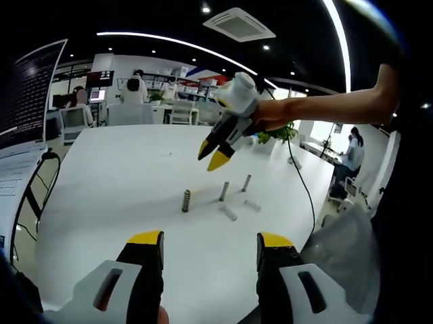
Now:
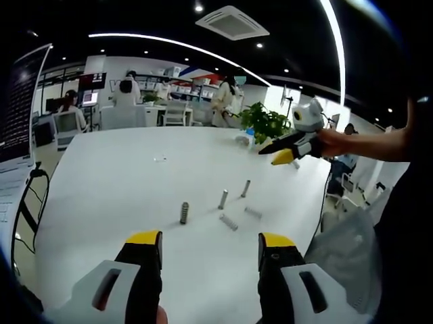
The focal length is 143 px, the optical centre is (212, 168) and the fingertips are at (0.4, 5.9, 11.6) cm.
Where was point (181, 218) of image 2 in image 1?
[183, 206]
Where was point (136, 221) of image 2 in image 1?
[140, 208]
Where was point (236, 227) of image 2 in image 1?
[235, 218]
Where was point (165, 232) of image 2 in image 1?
[167, 224]
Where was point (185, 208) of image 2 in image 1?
[187, 195]
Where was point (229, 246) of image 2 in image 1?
[227, 234]
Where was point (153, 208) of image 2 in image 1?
[156, 197]
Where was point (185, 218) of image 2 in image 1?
[186, 206]
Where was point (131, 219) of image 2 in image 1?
[135, 207]
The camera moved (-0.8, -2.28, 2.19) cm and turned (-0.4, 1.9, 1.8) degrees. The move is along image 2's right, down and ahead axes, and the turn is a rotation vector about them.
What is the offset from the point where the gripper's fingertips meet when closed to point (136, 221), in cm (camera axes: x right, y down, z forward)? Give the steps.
In image 1: (140, 208)
Lens distortion: too large to triangulate
Depth ≈ 26.9 cm
Right of the camera ≈ -16.9 cm
Down from the camera ≈ 11.7 cm
From the fingertips = (right, down, depth) − fingertips = (-16.9, 11.7, 26.9) − (0.4, 5.9, 11.6) = (-17.3, 5.8, 15.3) cm
Between the fingers? no
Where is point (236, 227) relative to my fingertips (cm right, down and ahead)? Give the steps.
In image 1: (235, 218)
Lens distortion: too large to triangulate
Depth ≈ 31.5 cm
Right of the camera ≈ 5.7 cm
Down from the camera ≈ 14.0 cm
From the fingertips = (right, down, depth) − fingertips = (5.7, 14.0, 31.5) − (0.4, 5.9, 11.6) = (5.3, 8.1, 19.9) cm
Between the fingers? no
